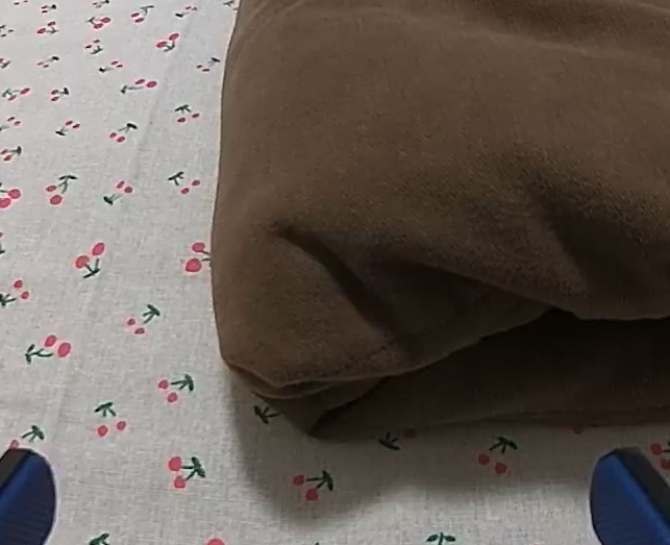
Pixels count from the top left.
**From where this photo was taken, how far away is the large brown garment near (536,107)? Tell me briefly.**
Estimated at 15.8 cm.

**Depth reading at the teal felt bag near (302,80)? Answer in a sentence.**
No teal felt bag in view, so I can't say.

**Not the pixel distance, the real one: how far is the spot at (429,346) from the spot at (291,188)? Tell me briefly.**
Somewhere around 5.3 cm.

